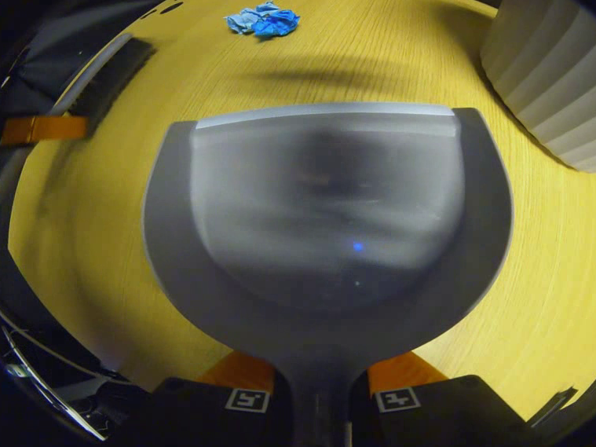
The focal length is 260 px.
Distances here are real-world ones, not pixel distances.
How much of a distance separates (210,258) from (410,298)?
131 mm

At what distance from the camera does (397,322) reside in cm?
11.5

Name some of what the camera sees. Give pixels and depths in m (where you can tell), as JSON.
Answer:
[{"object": "white ribbed garbage bin", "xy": [578, 98]}, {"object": "broom", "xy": [104, 78]}, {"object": "grey dustpan", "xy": [327, 204], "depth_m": 0.157}, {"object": "trash", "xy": [263, 20]}]

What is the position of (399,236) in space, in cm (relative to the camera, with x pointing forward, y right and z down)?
(14.6, 6.2, 1.0)

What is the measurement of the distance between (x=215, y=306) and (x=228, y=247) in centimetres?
4.9

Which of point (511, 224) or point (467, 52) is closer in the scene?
point (511, 224)

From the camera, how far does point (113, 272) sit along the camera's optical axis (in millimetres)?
182

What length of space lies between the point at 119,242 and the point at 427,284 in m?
0.243

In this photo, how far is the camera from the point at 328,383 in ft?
0.277

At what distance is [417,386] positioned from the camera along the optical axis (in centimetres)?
6.4

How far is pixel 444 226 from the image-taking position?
0.140m

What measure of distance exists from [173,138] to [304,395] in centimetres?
19.8

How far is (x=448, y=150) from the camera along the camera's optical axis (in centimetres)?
14.3

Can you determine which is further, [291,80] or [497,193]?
[291,80]

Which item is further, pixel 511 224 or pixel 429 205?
pixel 429 205

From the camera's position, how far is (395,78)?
0.523 ft

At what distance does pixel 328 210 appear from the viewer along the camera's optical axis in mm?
156

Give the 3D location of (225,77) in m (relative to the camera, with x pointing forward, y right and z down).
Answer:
(0.188, -0.070, -0.151)
